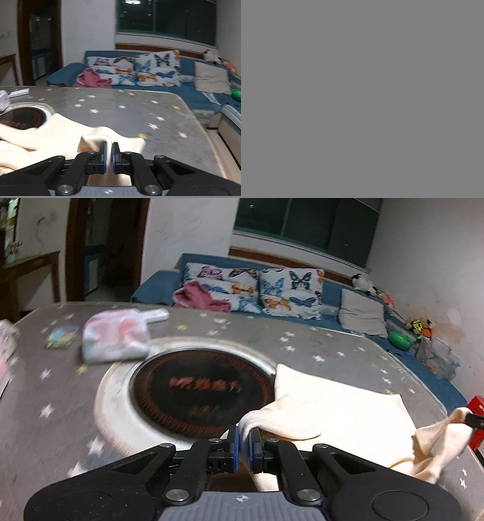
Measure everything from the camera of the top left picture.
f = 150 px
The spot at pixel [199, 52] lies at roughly 2.37 m from the camera.
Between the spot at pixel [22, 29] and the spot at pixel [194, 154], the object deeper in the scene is the spot at pixel [22, 29].
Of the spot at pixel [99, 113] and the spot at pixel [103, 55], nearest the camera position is the spot at pixel [99, 113].
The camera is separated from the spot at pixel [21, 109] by 0.46 m.
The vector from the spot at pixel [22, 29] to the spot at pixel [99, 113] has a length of 2.45 m.
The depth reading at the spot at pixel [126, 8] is 2.38 m.
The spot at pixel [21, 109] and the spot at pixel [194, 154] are 0.58 m apart.
